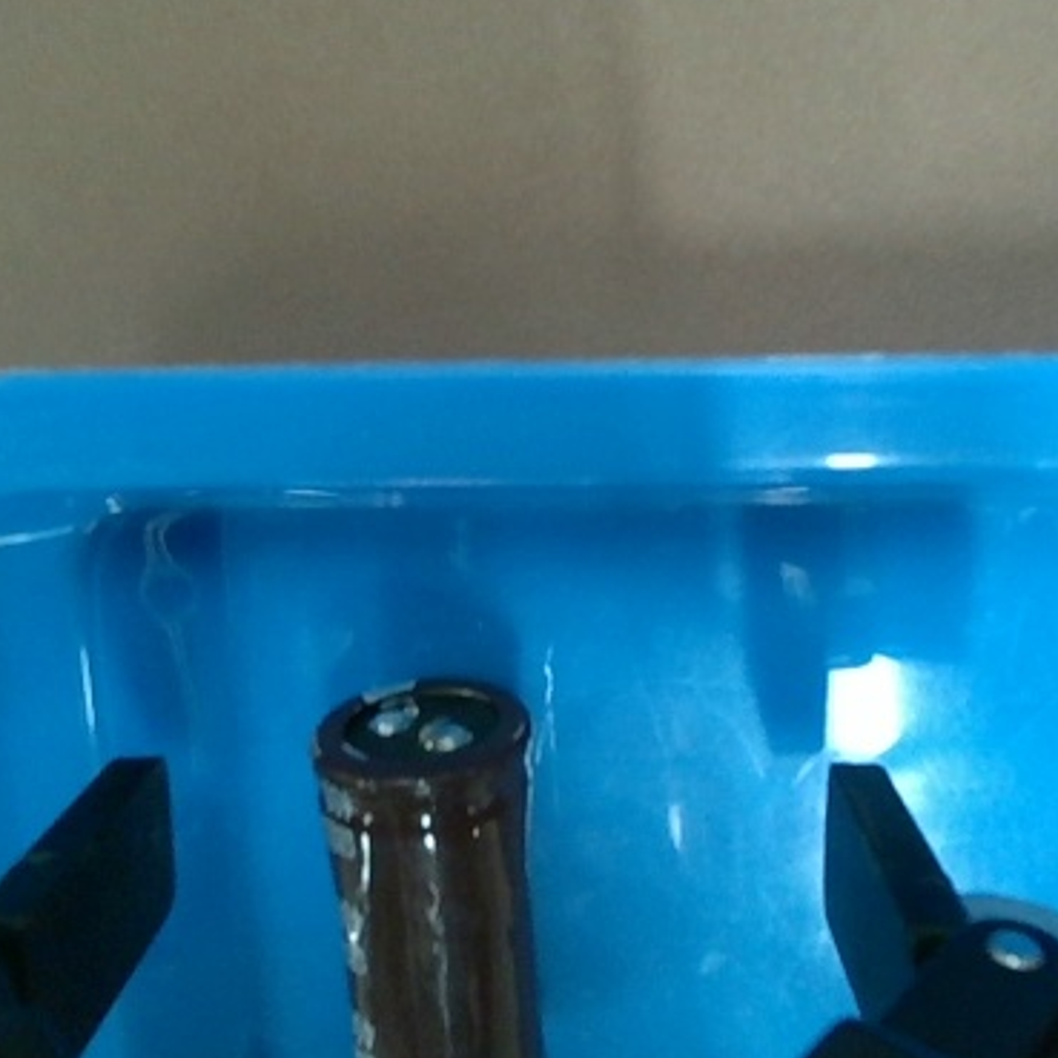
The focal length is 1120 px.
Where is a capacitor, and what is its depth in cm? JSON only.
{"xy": [431, 913], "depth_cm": 14.3}
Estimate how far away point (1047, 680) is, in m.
0.159
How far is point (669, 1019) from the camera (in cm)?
17.3
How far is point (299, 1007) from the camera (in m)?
0.177
